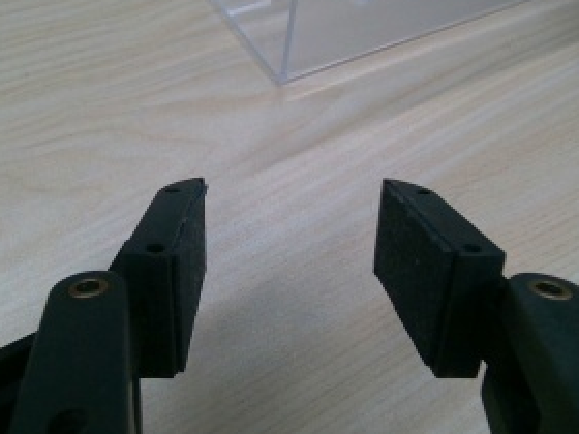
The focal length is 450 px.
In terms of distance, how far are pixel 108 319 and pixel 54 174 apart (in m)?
0.10

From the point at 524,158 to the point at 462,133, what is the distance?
0.079 ft

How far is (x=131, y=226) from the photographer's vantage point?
0.14 m

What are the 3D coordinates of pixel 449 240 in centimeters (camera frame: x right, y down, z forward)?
(2.7, 0.4, 7.7)

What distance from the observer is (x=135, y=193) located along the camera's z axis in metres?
0.14

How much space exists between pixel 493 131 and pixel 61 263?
16.0 centimetres

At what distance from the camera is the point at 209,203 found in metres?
0.14

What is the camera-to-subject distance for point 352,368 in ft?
0.39

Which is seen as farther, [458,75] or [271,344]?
[458,75]

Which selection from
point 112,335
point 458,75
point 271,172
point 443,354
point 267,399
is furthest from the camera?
point 458,75

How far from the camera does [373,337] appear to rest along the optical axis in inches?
4.94

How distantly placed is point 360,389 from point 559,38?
0.631 ft

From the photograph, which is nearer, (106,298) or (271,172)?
(106,298)

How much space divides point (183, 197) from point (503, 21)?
0.19m

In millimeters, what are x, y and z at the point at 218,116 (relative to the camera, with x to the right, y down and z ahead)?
(-26, -36, 162)

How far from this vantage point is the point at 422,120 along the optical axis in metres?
0.17

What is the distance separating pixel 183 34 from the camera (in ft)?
0.60

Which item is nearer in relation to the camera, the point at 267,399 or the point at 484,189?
the point at 267,399

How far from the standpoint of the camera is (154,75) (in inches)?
6.64

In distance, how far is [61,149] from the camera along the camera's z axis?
0.15m

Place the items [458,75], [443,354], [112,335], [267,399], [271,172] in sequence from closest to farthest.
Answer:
[112,335] → [443,354] → [267,399] → [271,172] → [458,75]

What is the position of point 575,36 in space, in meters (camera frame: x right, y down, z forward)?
(0.133, -0.085, 0.216)

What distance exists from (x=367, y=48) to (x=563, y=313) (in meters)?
0.15
